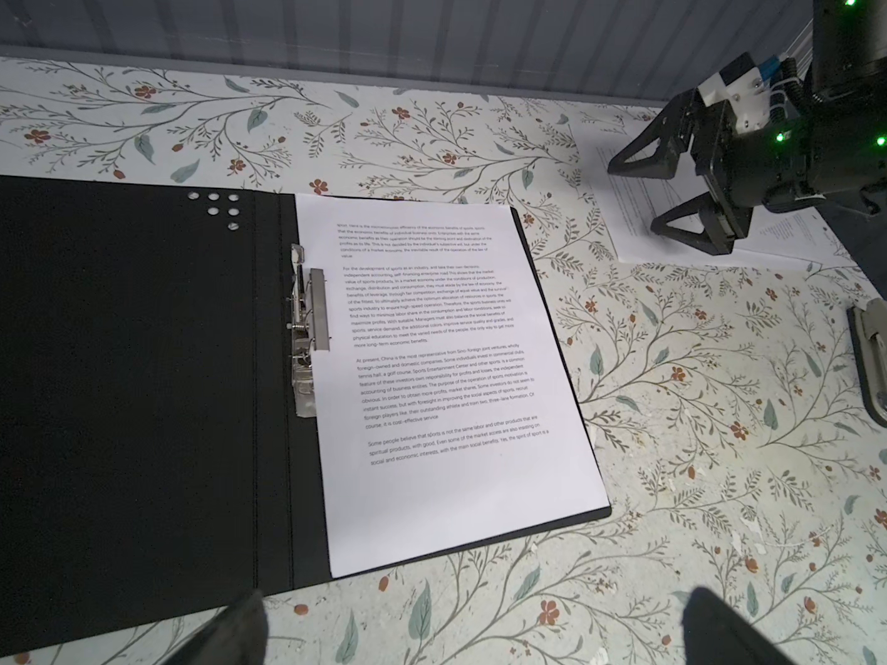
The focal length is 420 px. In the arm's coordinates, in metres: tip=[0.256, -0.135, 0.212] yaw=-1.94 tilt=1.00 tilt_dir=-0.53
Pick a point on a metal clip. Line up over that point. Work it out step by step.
Metal clip: pixel (308, 335)
Where the gripper would land: (390, 624)
Error right in the picture ≈ -0.079 m
Error up in the picture ≈ 0.181 m
Picture right, in the arm's axes = (cos(yaw), sin(yaw)) = (cos(-1.94), sin(-1.94)) = (-0.361, -0.933)
Picture up, in the arm's axes = (-sin(yaw), cos(yaw)) = (0.933, -0.361)
Move = error right × picture right + error up × picture up = -0.079 × (-0.361, -0.933) + 0.181 × (0.933, -0.361) = (0.197, 0.008) m
Goal = tip + move = (0.256, -0.135) + (0.197, 0.008) = (0.453, -0.127) m
Length of the move = √(0.197² + 0.008²) = 0.197 m
Already lined up (within 0.02 m)? 0.197 ≥ 0.02, so no
